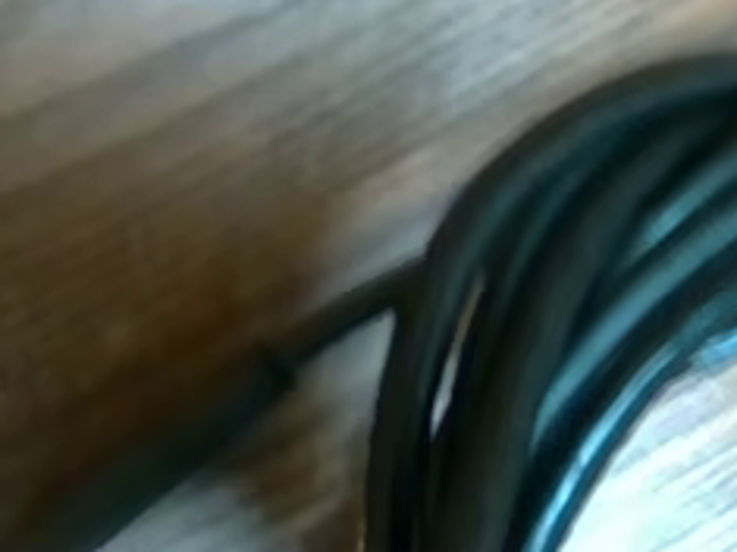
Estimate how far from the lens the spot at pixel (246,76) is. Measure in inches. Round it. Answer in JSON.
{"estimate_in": 4}

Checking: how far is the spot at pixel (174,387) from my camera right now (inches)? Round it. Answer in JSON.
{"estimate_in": 4}

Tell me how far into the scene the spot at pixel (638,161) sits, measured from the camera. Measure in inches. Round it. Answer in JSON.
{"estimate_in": 4}

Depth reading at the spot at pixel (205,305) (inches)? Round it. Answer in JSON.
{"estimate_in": 4}

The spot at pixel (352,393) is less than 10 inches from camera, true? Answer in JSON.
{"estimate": true}

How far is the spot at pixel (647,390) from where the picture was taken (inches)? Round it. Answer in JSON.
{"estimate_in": 4}

